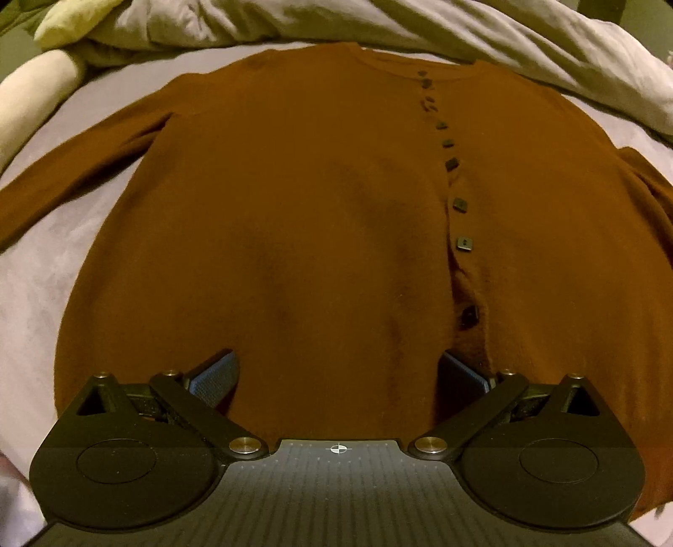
(1) does the lowest button @ [467, 316] sit closer to the lens than the spot at pixel [440, 81] does
Solution: yes
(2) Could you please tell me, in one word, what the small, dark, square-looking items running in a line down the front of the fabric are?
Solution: Buttons
(3) What's the extra depth of the spot at pixel [543, 149] beyond the spot at pixel [147, 319]? Measure in meters.
Solution: approximately 0.082 m
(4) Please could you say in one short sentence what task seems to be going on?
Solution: The gripper seems to be handling a garment laid out flat, perhaps to fold it.
(5) how far is it the buttoned cardigan @ [303, 201] to the spot at pixel [543, 149]
Measure in meters.
Solution: approximately 0.217 m
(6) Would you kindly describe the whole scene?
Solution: A brown, long-sleeved garment is spread out on a pale sheet, with rumpled, light-coloured bedding behind it. At the bottom of the view is a dark gripper with two fingers reaching towards the garment.
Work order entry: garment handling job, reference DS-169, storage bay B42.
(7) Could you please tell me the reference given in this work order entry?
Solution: The reference is DS-169.
(8) Judging by depth only, is the spot at pixel [423, 333] nearer to the viewer than the buttoned cardigan @ [303, 201]?
Solution: yes
